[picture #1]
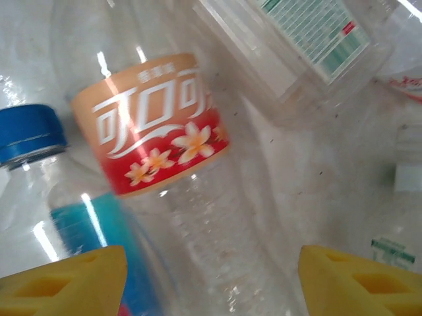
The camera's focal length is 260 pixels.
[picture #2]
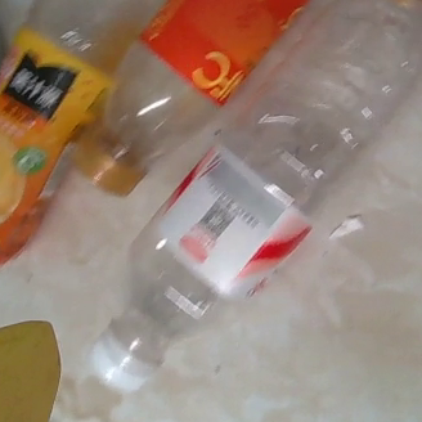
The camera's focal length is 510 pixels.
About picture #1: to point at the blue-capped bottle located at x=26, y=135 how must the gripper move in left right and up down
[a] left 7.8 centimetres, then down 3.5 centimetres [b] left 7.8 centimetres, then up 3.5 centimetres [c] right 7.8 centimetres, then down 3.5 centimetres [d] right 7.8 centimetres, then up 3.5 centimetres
[b] left 7.8 centimetres, then up 3.5 centimetres

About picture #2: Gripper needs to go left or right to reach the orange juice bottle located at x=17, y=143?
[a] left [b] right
[a] left

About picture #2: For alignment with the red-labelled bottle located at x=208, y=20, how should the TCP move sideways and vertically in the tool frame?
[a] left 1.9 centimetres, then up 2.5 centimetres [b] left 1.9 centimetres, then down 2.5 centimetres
[a] left 1.9 centimetres, then up 2.5 centimetres

